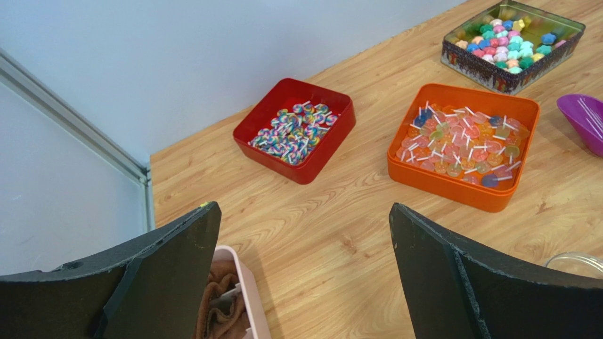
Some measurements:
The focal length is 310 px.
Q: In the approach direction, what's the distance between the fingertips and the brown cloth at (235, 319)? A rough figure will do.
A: 2 cm
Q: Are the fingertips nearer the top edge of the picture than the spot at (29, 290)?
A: Yes
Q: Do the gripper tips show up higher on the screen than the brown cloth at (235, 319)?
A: Yes
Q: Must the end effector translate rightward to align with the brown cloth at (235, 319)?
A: No
